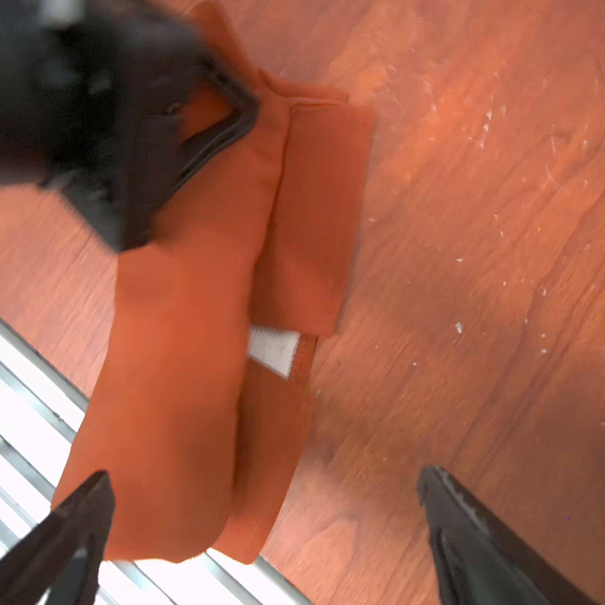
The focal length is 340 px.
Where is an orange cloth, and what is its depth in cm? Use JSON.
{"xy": [177, 370], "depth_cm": 16.0}
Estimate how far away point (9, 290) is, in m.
0.21
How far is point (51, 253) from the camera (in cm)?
20.8
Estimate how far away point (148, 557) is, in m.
0.14
